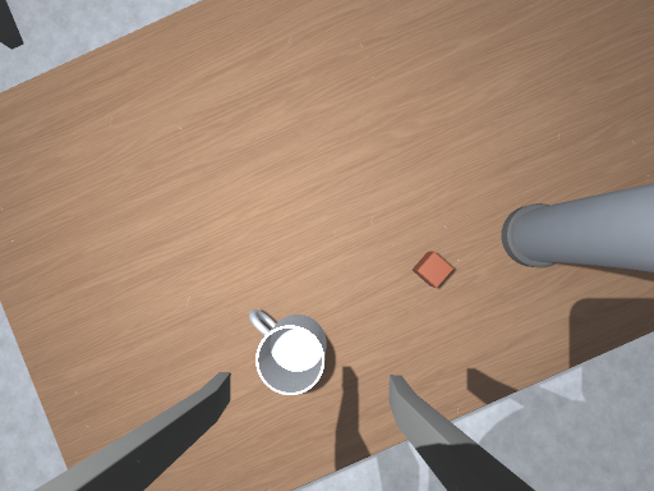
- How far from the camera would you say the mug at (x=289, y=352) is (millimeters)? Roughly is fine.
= 489
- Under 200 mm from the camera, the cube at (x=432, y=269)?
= No.
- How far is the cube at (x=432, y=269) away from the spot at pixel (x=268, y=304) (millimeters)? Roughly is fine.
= 239
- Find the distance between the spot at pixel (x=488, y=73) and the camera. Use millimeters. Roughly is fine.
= 499
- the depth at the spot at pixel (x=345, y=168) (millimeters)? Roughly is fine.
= 500
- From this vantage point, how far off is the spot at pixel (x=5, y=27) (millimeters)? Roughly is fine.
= 1434
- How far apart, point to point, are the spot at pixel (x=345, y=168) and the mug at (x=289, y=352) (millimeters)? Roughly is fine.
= 282
